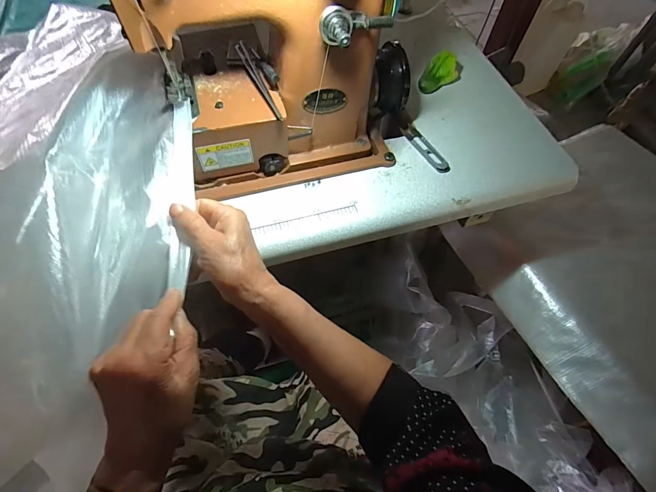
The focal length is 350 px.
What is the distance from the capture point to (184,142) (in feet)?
1.214

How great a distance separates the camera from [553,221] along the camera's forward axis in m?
0.762

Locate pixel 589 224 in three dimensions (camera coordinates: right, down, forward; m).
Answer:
(0.541, -0.044, 0.721)

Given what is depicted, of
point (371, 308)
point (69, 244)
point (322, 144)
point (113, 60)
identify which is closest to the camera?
point (69, 244)

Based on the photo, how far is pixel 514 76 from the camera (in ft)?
4.772

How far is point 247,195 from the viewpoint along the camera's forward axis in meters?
0.458

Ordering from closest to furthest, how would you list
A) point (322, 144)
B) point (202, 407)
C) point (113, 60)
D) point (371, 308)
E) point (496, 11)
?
1. point (113, 60)
2. point (322, 144)
3. point (202, 407)
4. point (371, 308)
5. point (496, 11)

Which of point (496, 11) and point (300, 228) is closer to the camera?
point (300, 228)

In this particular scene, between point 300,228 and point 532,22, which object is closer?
point 300,228

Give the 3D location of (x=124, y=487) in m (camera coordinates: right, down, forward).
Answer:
(-0.151, 0.179, 0.259)

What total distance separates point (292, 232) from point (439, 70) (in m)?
0.370

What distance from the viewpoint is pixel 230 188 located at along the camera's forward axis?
1.498 ft

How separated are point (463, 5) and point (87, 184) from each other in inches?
98.49

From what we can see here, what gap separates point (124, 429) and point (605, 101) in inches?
83.34

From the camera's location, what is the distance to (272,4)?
12.50 inches

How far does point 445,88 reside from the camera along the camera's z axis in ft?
1.906

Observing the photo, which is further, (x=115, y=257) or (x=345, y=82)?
(x=345, y=82)

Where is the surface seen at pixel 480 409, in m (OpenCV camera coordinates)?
(0.396, 0.426, 0.909)

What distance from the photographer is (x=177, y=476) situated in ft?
1.485

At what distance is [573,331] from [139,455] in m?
0.651

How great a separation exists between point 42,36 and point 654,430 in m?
1.127

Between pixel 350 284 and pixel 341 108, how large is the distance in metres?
0.785

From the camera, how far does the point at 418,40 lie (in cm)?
64.9
